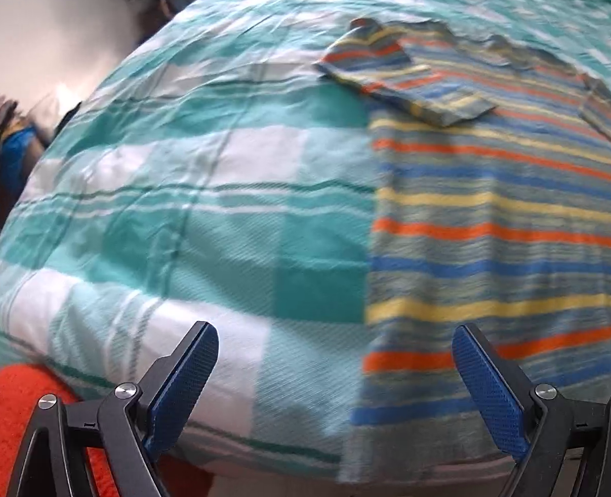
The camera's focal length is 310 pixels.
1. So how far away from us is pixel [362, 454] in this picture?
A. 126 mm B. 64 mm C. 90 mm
A
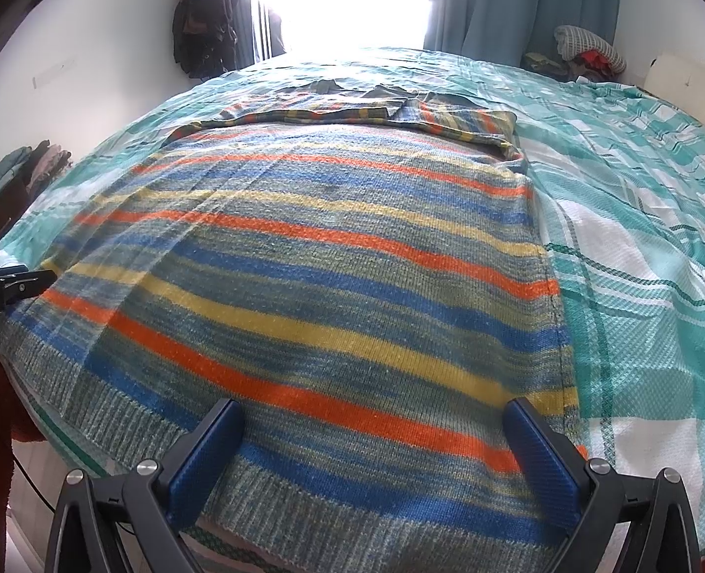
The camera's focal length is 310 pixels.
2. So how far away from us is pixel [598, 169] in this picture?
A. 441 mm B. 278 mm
B
